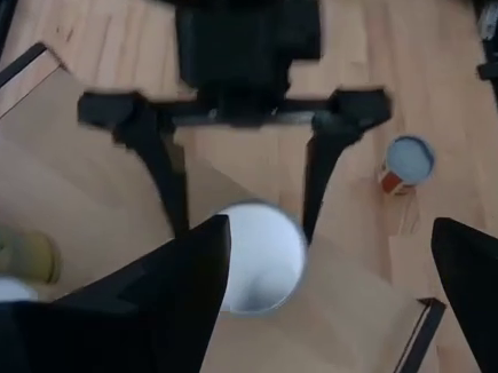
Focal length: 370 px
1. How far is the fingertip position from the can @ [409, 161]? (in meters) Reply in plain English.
0.376 m away.
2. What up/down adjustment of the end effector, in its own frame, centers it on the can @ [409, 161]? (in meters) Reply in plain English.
Shift 0.090 m down.
